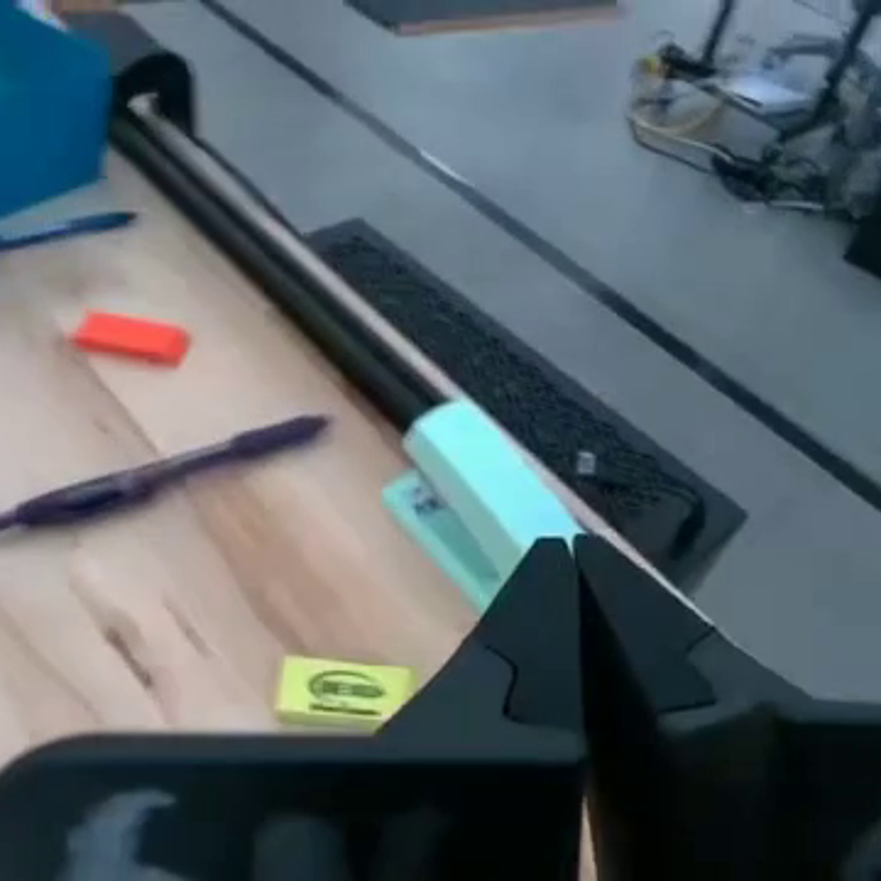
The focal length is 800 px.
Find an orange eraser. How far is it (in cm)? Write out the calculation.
Pixel: (121, 334)
Opposite edges: (83, 328), (184, 347)
Size in pixels = sqrt((184 - 83)**2 + (347 - 328)**2) = 103 px
Real size ~ 4.6 cm
Distance = focal length * real size / size in pixels = 800 * 4.6 / 103 = 35.7 cm
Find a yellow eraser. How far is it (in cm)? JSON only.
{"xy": [338, 693], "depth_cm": 27.1}
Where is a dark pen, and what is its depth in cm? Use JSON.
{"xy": [113, 490], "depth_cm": 30.7}
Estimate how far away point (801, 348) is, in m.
2.086
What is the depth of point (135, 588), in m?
0.288
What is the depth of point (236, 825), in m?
0.036
